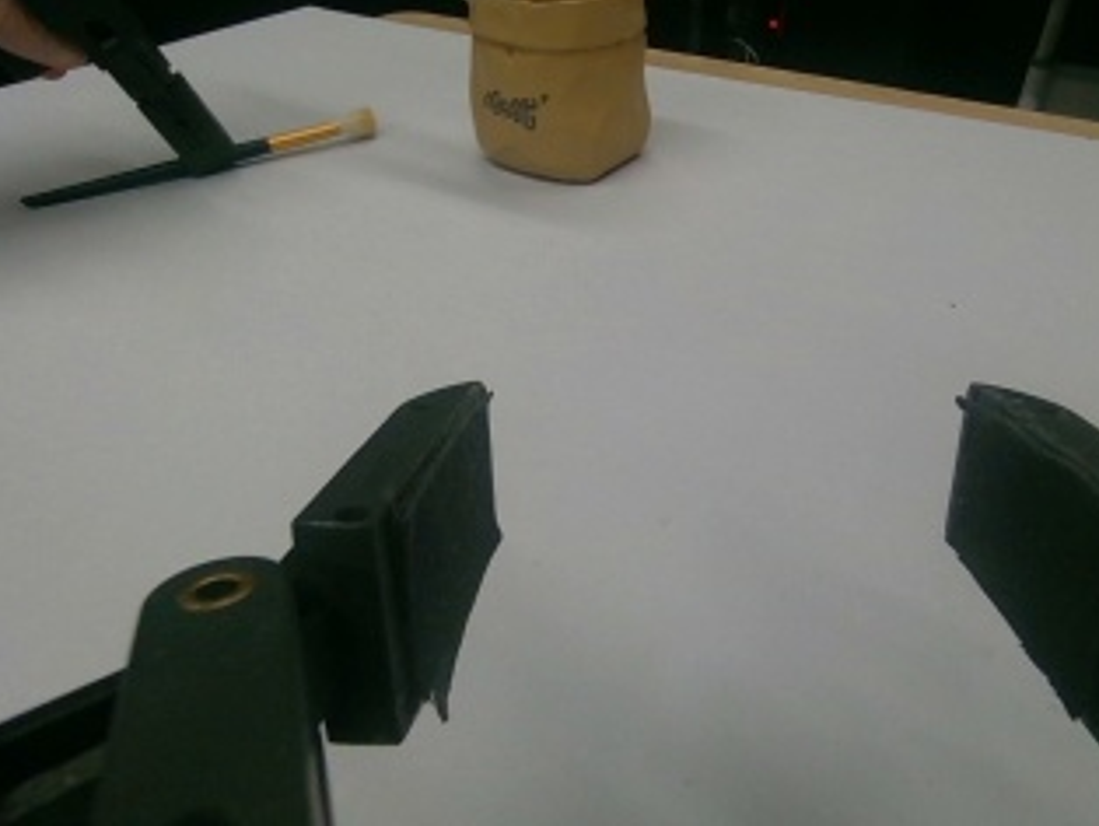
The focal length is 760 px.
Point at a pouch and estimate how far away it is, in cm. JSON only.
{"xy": [554, 78], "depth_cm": 31.8}
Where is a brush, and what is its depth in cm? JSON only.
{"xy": [292, 145], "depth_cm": 38.5}
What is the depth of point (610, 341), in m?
0.254
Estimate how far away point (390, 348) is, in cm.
25.4
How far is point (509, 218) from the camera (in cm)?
32.7
